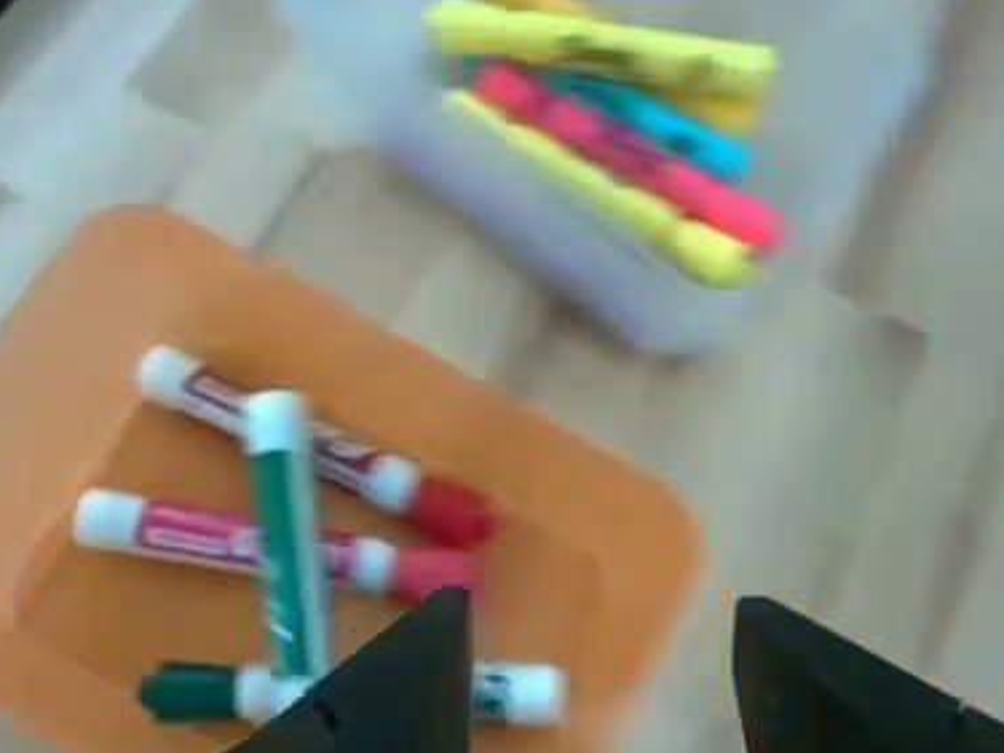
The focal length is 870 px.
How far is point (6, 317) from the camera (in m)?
0.288
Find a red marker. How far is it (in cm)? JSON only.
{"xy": [448, 510], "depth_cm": 27.1}
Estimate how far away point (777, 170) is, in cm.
33.9
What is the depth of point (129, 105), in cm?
31.6
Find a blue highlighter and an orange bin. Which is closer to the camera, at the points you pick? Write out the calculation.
Blue highlighter: at (716, 151), depth ≈ 31.5 cm
Orange bin: at (36, 620), depth ≈ 25.9 cm
Comparison: 25.9 < 31.5
Closer to the camera: orange bin
